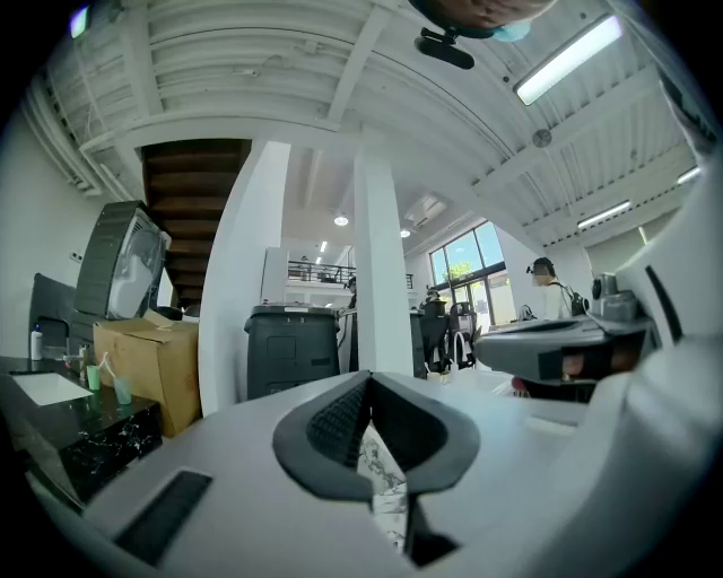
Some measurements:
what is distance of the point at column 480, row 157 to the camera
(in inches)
It's 56.9 in away.
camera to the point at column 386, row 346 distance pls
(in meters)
0.775 m or so.
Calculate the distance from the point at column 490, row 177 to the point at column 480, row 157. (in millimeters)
Looks like 358 mm.
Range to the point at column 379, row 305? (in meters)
About 0.810 m.
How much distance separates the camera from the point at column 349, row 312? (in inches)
The point at column 349, row 312 sits about 54.9 in away.
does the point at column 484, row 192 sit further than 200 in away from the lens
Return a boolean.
False
